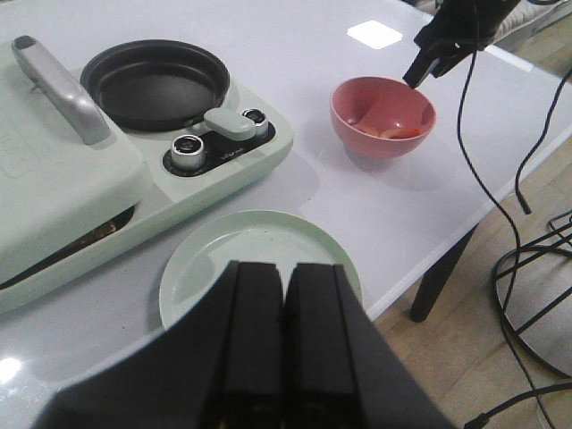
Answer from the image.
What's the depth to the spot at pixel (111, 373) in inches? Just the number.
3
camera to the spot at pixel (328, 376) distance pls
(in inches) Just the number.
3
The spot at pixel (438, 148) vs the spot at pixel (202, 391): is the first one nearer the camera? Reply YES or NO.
NO
